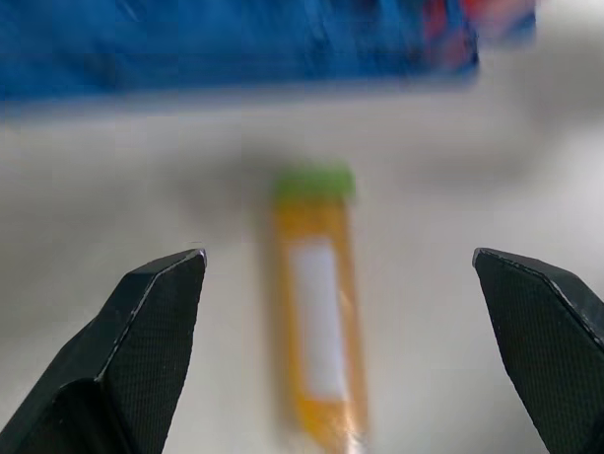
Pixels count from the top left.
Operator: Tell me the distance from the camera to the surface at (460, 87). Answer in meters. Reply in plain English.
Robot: In camera coordinates, the surface at (460, 87) has a depth of 0.218 m.
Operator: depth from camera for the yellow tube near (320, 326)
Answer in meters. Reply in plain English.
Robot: The yellow tube near (320, 326) is at a depth of 0.167 m.
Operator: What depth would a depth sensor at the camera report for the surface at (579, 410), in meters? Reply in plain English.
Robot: The surface at (579, 410) appears at a camera distance of 0.063 m.
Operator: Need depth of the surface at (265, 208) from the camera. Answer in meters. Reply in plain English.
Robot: Looking through the camera, the surface at (265, 208) is about 0.165 m away.
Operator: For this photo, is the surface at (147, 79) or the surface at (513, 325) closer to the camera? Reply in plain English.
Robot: Comparing the surface at (147, 79) with the surface at (513, 325), the nearer to the camera is the surface at (513, 325).
